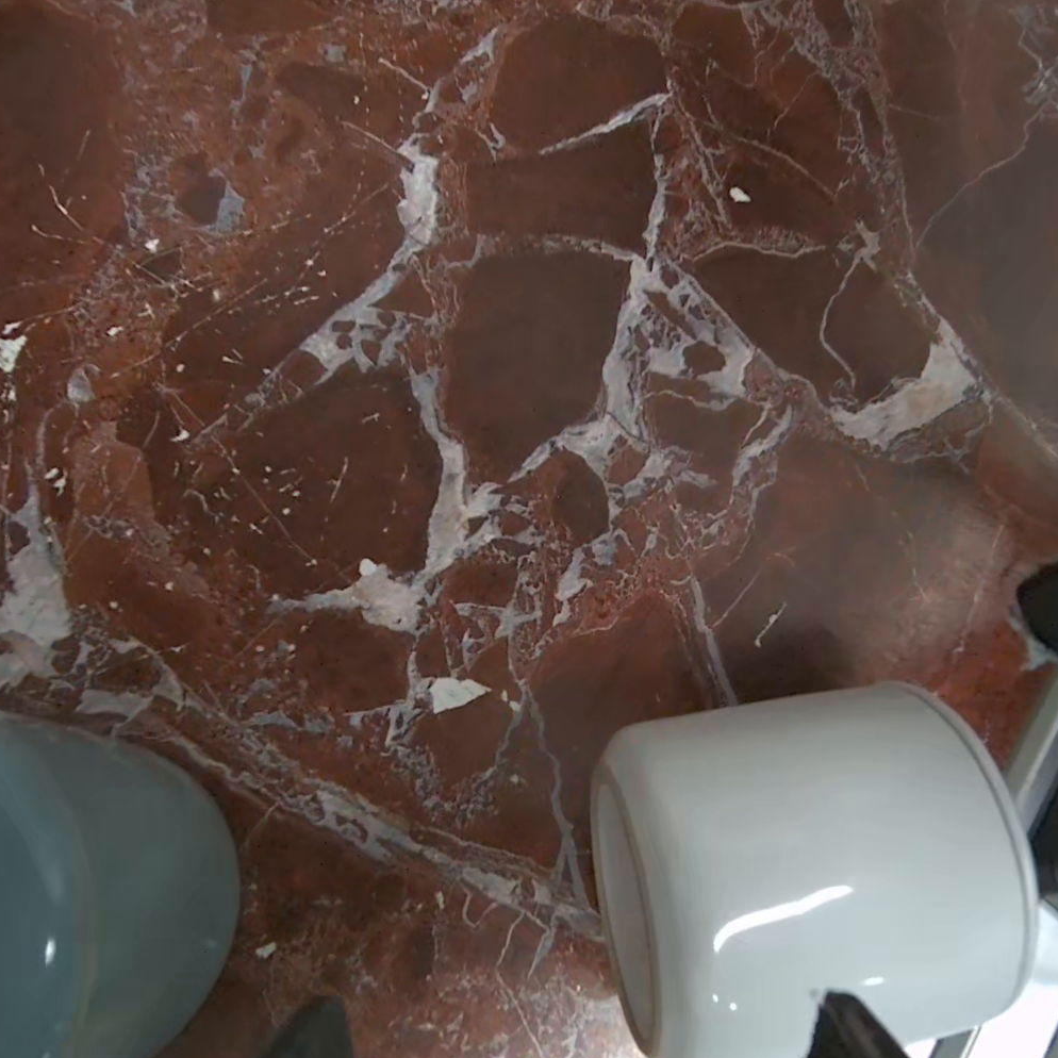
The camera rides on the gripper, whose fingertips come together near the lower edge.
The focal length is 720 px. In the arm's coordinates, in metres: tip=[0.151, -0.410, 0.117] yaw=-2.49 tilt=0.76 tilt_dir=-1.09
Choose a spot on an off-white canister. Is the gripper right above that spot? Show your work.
Off-white canister: pixel (807, 830)
Going straight down, the gripper lands at: (516, 933)
Gap right in the picture: about 0.052 m
Gap up in the picture: about 0.025 m
Picture right, in the arm's axes = (cos(yaw), sin(yaw)) = (cos(-2.49), sin(-2.49)) = (-0.795, -0.606)
Picture up, in the arm's axes = (-sin(yaw), cos(yaw)) = (0.606, -0.795)
Move = gap right * picture right + gap up * picture up = 0.052 * (-0.795, -0.606) + 0.025 * (0.606, -0.795) = (-0.026, -0.051) m
Goal = tip + move = (0.151, -0.410) + (-0.026, -0.051) = (0.125, -0.461) m
Distance to move = sqrt((-0.026)^2 + (-0.051)^2) = 0.057 m
Lined up (within 0.02 m)? 0.057 >= 0.02, so no
